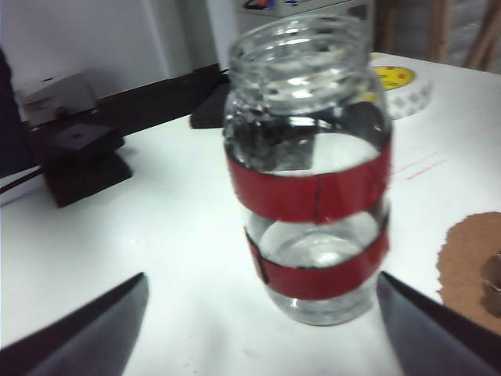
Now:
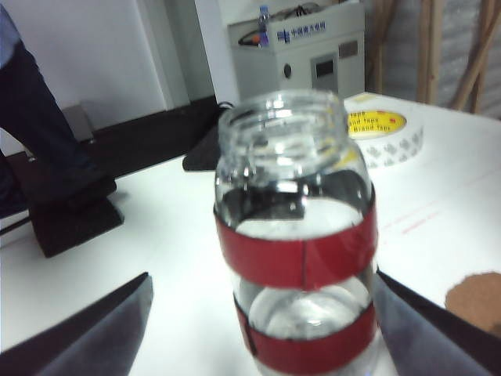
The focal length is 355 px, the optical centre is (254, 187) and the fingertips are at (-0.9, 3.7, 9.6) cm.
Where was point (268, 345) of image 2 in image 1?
[280, 273]
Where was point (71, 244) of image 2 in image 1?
[84, 194]
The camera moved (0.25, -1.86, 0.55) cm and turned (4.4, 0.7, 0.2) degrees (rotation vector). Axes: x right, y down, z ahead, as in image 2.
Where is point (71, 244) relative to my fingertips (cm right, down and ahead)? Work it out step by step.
Same point in image 1: (84, 194)
Lens distortion: small
Corrected for the turn = (84, 194) rotated by (-4.4, -0.7, -0.2) degrees = (78, 222)
Parallax in y = 222 - 244 = -22 px
Pixels from centre = 222 - 187 = 35 px
Depth = (focal length × move down - pixels from centre × move ahead) / parallax = (355 × (-1.86) - 35 × 0.55) / (-22) = (-660.3 - 19.25) / (-22) = -679.55 / (-22) = 30.9 cm
Right of the camera = (x - centre x) × depth / focal length = (71 - 254) × 30.9 / 355 = -15.9 cm
Down from the camera = (y - centre y) × depth / focal length = (244 - 187) × 30.9 / 355 = 5.0 cm
From the fingertips = (right, down, depth) - fingertips = (-15.9, 5.0, 30.9) - (-0.9, 3.7, 9.6) = (-15.0, 1.3, 21.3) cm
Between the fingers? no
